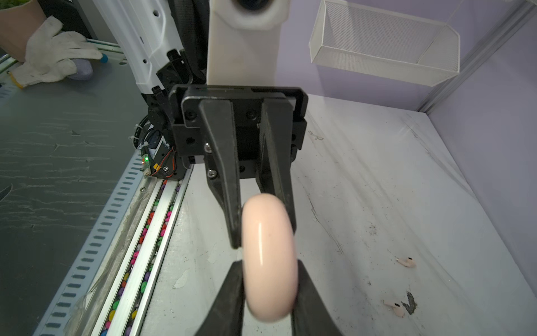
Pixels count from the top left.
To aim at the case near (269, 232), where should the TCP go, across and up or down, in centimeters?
right 0.1, up 3.4

